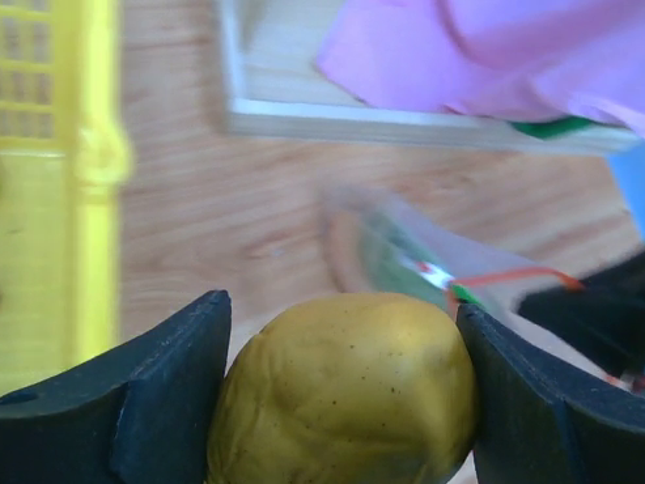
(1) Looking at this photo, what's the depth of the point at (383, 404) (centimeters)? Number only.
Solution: 10.6
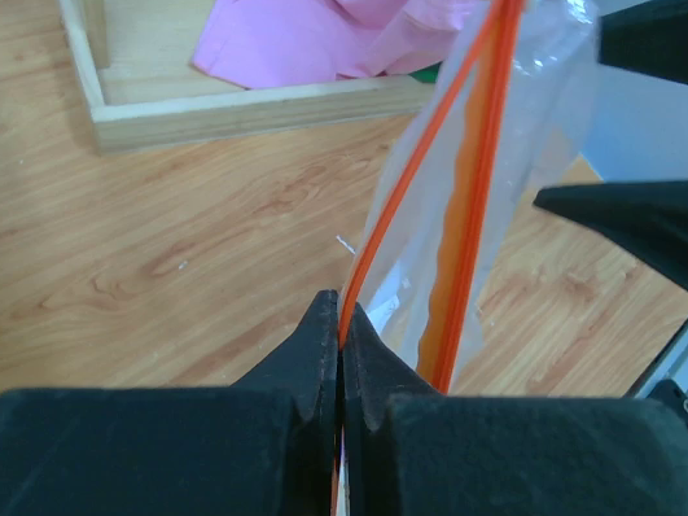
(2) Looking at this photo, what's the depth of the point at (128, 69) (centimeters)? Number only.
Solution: 49.0
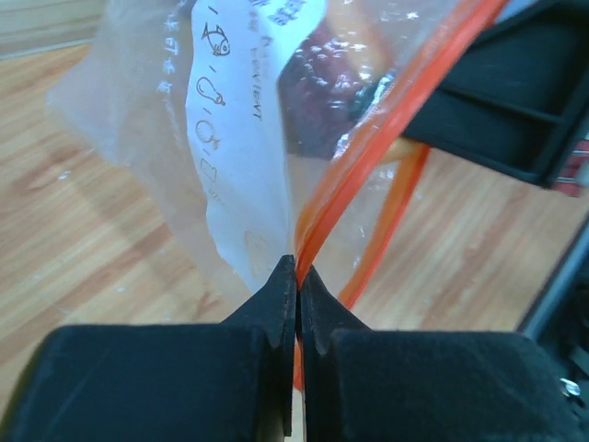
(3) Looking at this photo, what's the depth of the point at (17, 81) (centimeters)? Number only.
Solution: 29.6
